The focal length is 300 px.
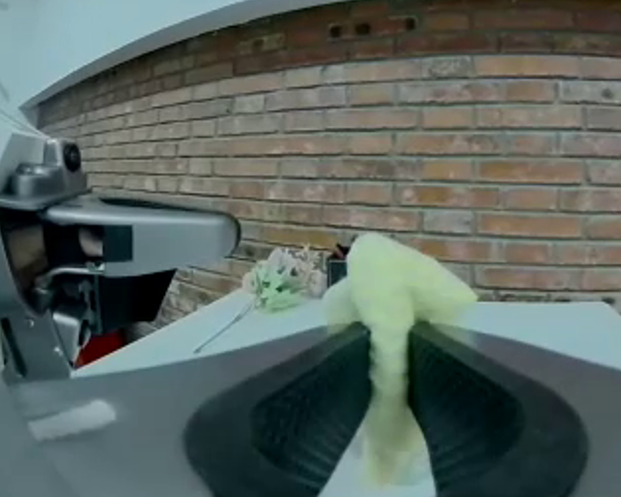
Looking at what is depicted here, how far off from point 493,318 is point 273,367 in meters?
0.556

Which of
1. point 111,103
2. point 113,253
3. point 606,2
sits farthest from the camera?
point 111,103

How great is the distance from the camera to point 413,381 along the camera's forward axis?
0.108 metres

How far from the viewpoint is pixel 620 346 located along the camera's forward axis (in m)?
0.334

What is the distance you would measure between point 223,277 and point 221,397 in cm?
94.8

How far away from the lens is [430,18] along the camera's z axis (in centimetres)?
51.7

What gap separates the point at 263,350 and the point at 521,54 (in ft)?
2.372

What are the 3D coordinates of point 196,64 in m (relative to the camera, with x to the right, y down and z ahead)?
(-0.409, -0.580, 0.878)

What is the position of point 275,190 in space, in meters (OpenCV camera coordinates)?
(-0.099, -0.154, 0.819)

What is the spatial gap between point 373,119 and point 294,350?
652mm

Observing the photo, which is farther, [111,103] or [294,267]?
[111,103]

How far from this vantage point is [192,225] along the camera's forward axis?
174mm

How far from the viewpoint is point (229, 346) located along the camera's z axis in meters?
0.505

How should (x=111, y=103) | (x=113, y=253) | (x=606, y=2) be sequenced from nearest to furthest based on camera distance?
(x=113, y=253), (x=606, y=2), (x=111, y=103)

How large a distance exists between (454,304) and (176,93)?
1.127m

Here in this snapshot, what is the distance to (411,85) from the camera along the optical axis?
583 mm

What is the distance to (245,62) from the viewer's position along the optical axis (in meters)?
0.783

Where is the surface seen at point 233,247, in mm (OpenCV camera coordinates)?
(-48, 0, 196)

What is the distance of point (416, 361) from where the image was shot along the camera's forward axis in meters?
0.103

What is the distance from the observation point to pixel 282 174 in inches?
31.36

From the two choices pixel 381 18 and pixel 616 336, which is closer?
pixel 616 336

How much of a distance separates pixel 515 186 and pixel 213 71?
3.022 ft

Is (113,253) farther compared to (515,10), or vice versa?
(515,10)
